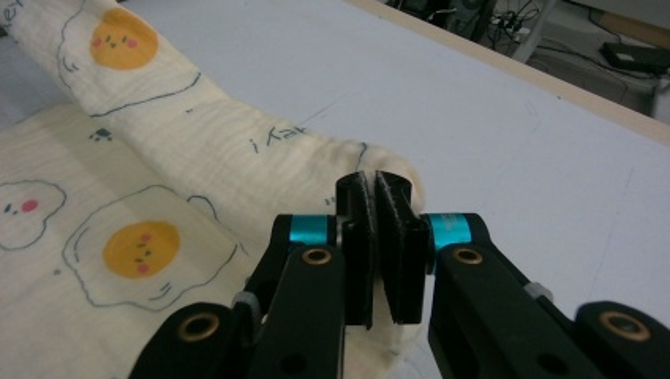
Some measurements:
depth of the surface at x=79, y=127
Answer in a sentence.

The range from the camera to the surface at x=79, y=127 is 0.237 meters.

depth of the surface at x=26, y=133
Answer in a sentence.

The range from the camera to the surface at x=26, y=133 is 0.229 meters.

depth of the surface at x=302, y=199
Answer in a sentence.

The range from the camera to the surface at x=302, y=199 is 0.115 meters.

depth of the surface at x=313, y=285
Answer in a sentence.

The range from the camera to the surface at x=313, y=285 is 0.062 meters.

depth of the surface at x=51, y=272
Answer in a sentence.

The range from the camera to the surface at x=51, y=272 is 0.171 meters.

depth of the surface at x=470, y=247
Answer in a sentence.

The range from the camera to the surface at x=470, y=247 is 0.073 meters.

